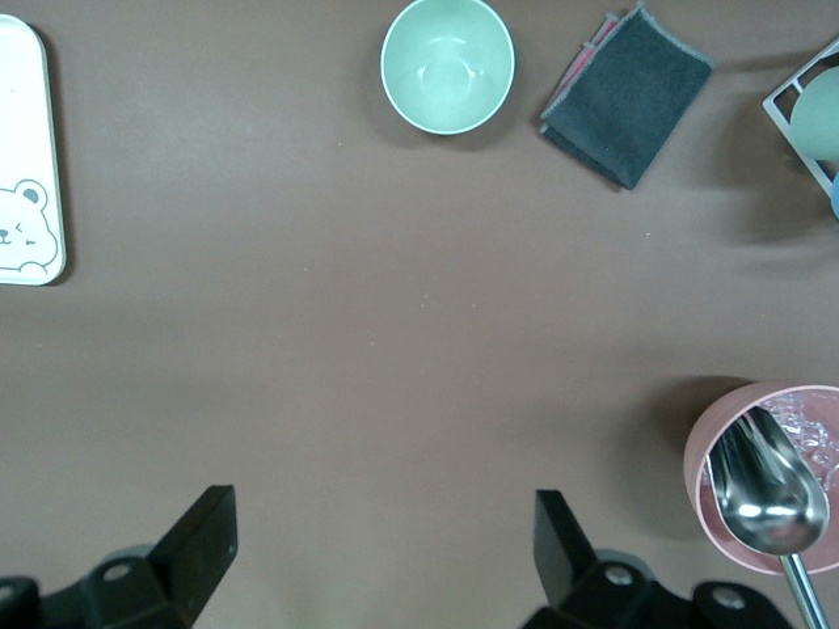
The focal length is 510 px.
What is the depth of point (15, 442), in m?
0.592
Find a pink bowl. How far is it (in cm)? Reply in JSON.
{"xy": [819, 399], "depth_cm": 50.7}
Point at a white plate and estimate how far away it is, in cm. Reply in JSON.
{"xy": [33, 254], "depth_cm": 54.5}
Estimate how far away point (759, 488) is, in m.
0.506
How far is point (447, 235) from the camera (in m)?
0.534
